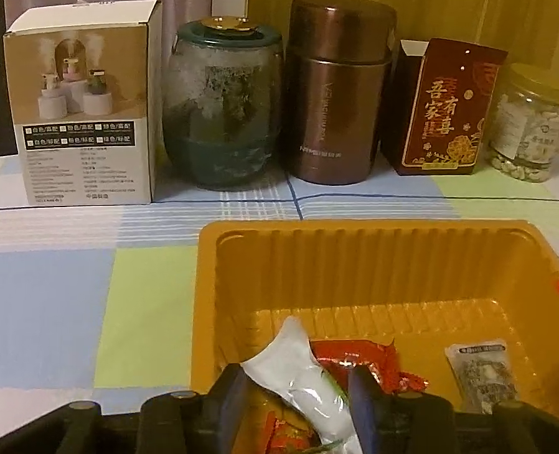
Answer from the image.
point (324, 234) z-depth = 33.3 cm
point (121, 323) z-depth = 32.4 cm
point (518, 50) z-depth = 55.7 cm
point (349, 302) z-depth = 35.6 cm
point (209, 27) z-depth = 41.1 cm
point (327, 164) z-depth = 49.2 cm
